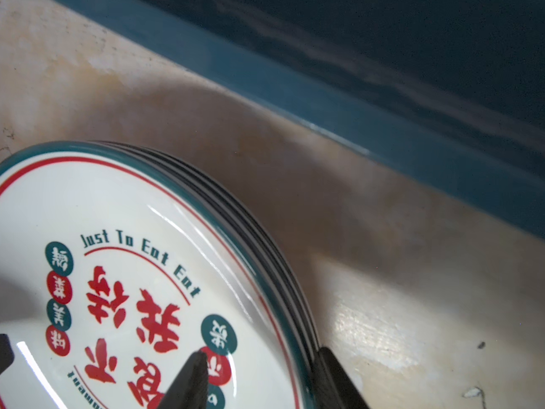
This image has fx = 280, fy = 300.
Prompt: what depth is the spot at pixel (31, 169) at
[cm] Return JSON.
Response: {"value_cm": 11.8}

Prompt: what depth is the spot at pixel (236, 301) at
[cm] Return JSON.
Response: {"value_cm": 11.2}

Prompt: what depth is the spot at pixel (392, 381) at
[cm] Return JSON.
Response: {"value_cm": 13.3}

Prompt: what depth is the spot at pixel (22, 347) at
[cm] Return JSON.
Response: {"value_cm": 16.0}

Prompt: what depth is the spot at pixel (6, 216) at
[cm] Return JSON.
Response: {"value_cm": 13.3}

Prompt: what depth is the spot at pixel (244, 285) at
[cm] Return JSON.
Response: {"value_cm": 10.2}

